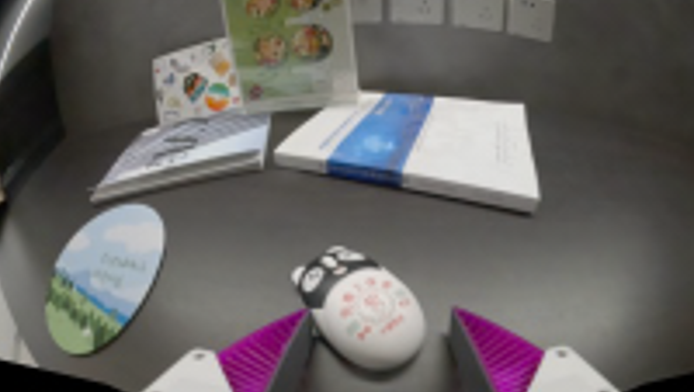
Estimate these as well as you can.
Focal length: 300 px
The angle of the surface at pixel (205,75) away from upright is 15°.
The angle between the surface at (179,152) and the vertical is 88°.
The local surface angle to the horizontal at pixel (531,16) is 89°.
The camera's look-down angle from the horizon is 36°.
